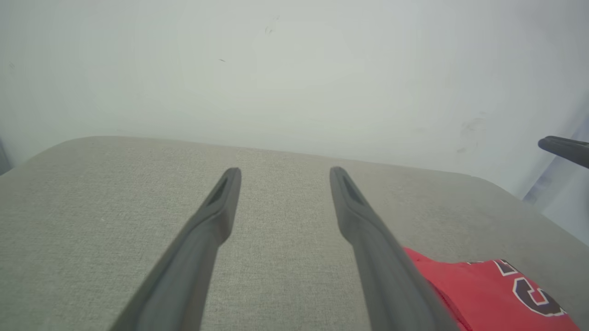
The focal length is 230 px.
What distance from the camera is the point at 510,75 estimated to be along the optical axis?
70.0 cm

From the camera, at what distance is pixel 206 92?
591 millimetres

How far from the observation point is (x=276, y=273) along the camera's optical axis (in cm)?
24.0

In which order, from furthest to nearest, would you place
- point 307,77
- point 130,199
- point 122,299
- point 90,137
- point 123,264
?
point 307,77, point 90,137, point 130,199, point 123,264, point 122,299

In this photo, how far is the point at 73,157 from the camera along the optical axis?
0.358 metres

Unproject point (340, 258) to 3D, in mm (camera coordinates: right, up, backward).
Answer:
(55, -123, -273)

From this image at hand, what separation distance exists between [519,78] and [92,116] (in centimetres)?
129.5

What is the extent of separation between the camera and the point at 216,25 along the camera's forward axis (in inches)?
20.84

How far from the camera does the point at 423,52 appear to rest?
0.631m

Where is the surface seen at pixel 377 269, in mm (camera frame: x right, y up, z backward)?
(23, -31, -63)

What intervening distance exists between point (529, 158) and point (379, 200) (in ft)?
3.091

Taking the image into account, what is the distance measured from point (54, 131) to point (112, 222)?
1.861ft

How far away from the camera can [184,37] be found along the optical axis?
0.529 metres

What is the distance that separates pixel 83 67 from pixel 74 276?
56.0 centimetres

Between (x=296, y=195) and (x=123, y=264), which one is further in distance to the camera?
(x=296, y=195)

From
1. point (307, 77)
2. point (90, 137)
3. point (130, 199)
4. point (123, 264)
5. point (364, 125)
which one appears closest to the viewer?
point (123, 264)

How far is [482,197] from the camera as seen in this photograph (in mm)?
504

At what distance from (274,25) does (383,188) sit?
0.457m

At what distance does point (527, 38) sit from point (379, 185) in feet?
2.391

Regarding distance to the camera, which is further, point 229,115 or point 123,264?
point 229,115

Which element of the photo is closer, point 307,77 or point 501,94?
point 307,77

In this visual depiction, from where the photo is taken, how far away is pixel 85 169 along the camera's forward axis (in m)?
0.330

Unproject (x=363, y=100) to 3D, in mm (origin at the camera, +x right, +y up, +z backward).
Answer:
(205, 169, -667)
